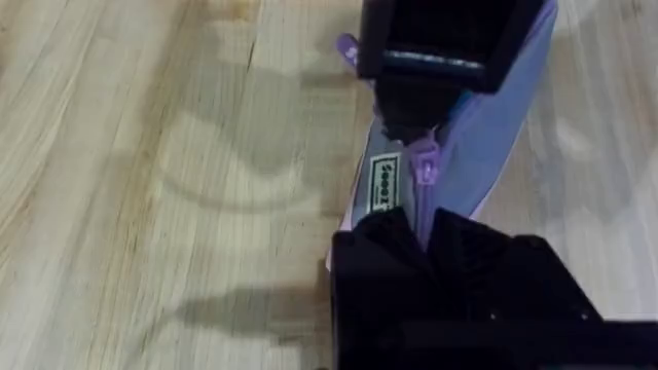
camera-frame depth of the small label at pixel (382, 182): 20.3cm
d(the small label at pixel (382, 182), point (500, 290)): 8.6cm
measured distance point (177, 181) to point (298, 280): 11.6cm
